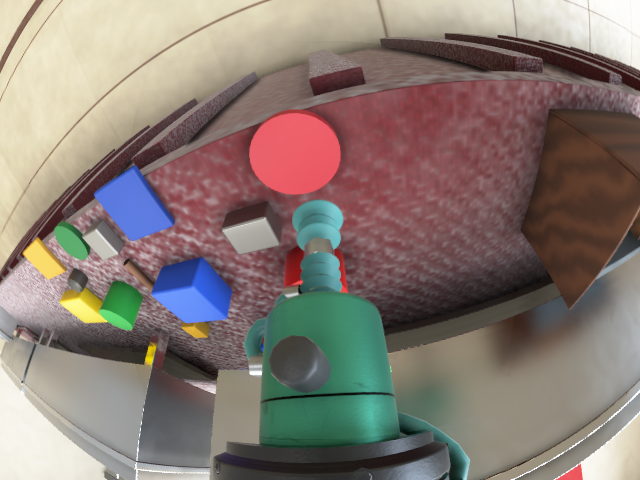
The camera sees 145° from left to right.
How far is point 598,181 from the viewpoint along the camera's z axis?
0.411 ft

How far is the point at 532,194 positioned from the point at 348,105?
26.1 centimetres

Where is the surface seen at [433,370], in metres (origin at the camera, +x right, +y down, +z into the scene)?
(0.135, 0.156, 0.254)

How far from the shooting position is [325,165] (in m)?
0.21

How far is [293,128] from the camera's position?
184mm

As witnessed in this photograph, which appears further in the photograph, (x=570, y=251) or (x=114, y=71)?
(x=114, y=71)

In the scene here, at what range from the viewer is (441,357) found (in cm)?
26.2

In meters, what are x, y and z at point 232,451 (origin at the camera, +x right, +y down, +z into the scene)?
(-0.020, 0.048, 0.041)

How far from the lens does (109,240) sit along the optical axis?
0.815ft

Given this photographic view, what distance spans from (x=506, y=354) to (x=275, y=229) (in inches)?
12.33

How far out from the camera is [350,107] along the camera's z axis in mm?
184

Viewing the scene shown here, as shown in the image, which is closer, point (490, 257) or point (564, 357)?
point (564, 357)

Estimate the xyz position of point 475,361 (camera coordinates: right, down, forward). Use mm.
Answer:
(188, 147, 242)

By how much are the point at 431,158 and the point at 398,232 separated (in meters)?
0.10

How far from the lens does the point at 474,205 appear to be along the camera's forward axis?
0.26 metres

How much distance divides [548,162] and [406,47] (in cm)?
48.0

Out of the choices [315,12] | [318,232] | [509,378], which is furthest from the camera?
[315,12]

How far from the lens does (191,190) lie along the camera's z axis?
230 millimetres

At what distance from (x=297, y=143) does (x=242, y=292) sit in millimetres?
244

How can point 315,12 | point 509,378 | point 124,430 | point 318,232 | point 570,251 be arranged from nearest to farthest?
1. point 318,232
2. point 570,251
3. point 509,378
4. point 124,430
5. point 315,12

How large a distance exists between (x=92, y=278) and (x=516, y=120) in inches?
26.18

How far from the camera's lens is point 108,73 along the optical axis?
62.5cm

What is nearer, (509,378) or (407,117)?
(407,117)
